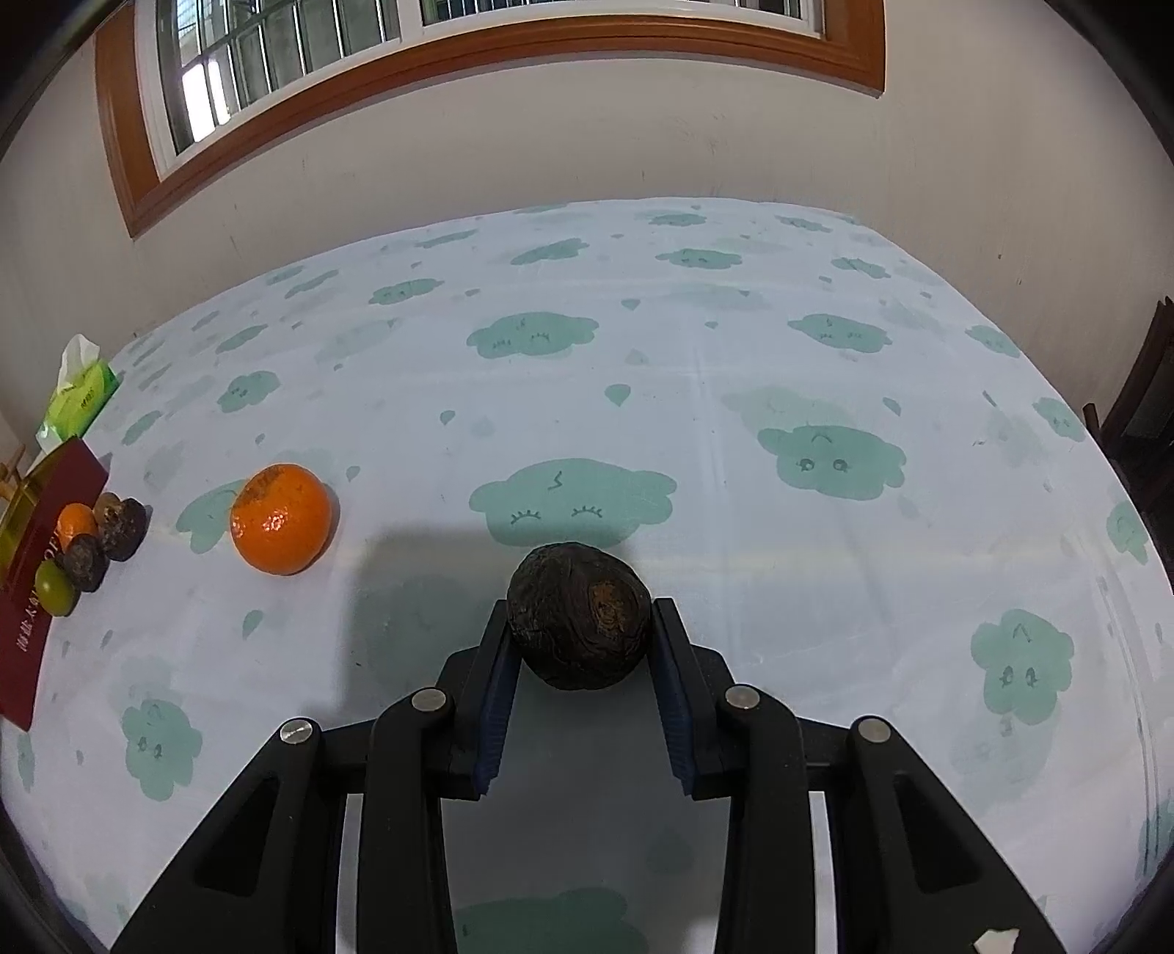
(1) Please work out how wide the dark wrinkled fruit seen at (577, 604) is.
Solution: I'd say 3 cm.
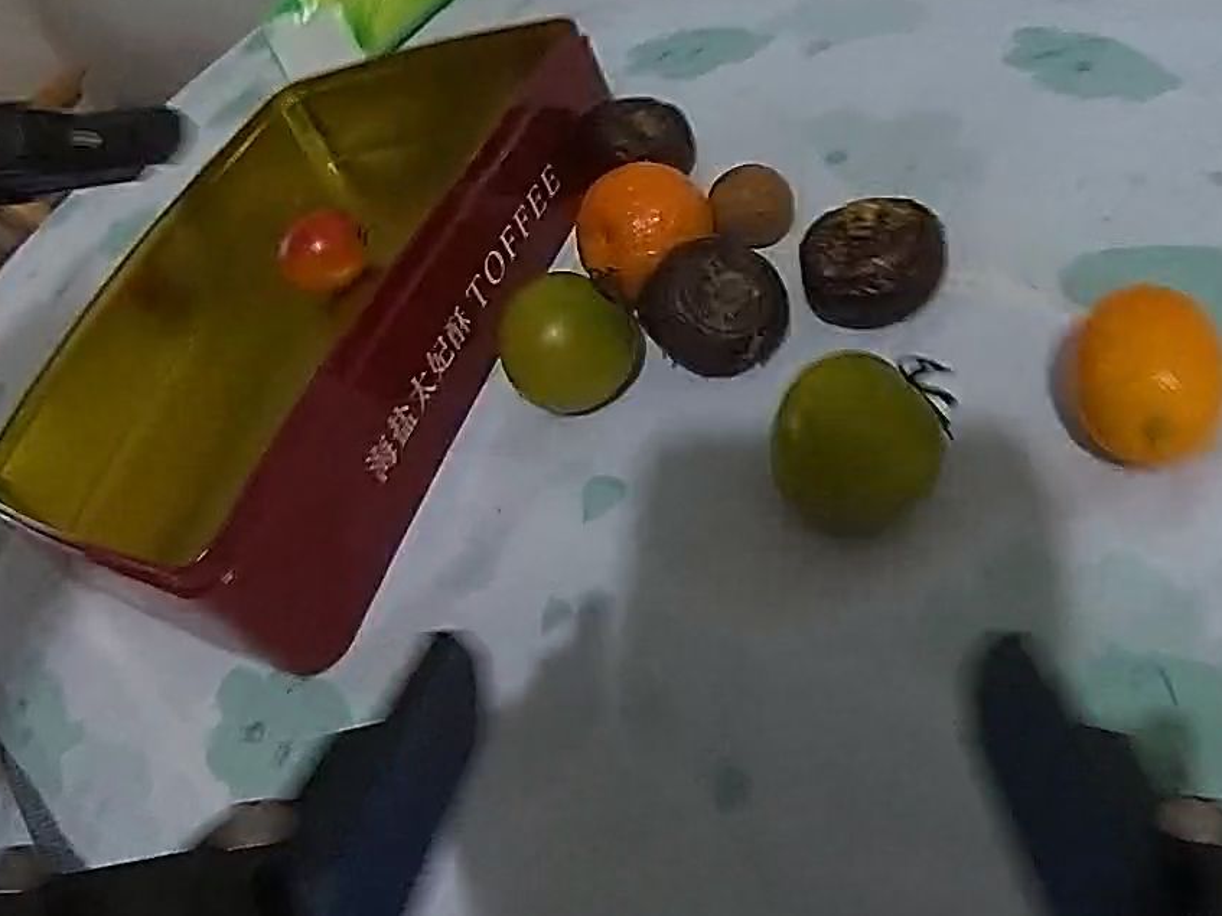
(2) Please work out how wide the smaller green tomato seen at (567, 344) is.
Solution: I'd say 4 cm.
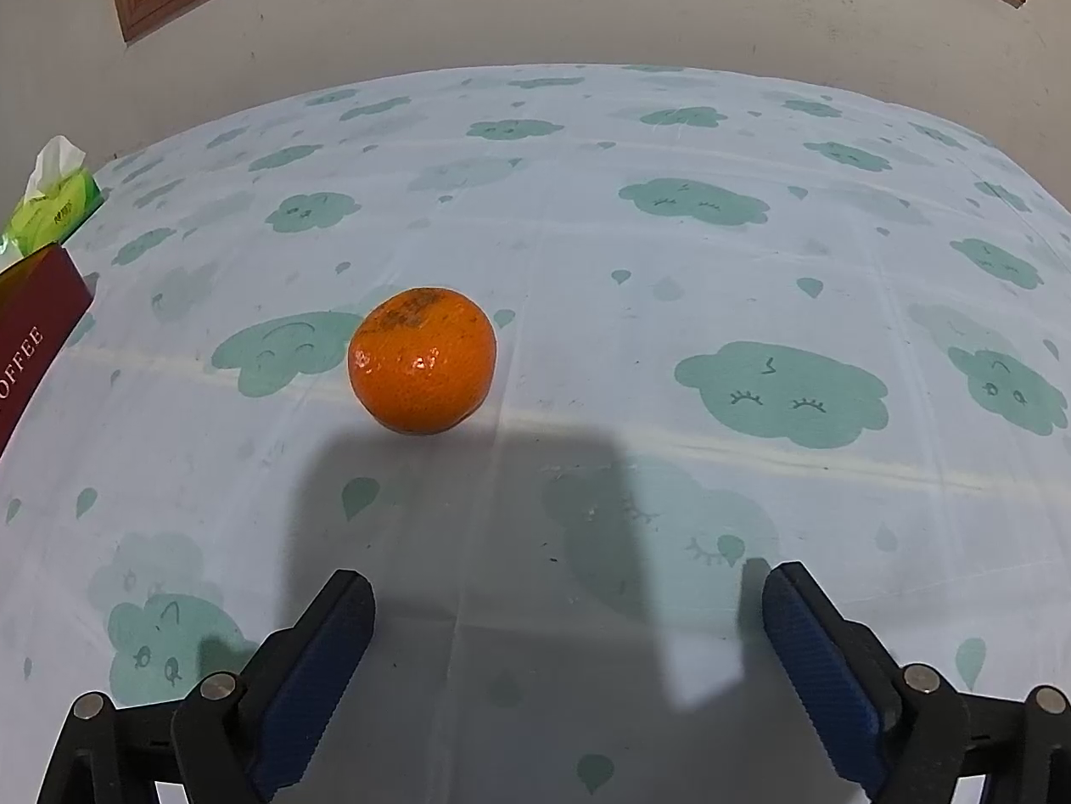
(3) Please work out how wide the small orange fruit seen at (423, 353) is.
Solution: I'd say 4 cm.
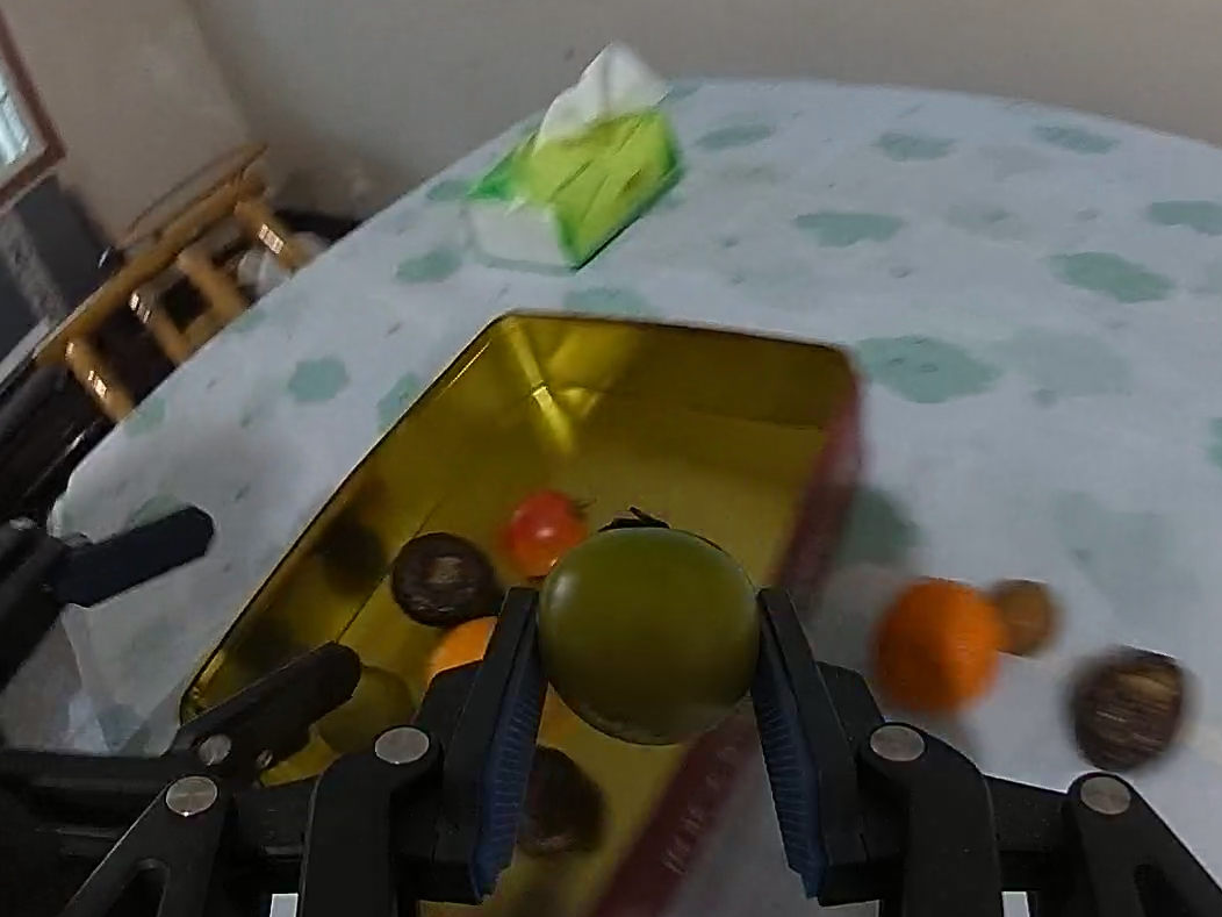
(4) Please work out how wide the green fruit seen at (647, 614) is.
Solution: I'd say 3 cm.
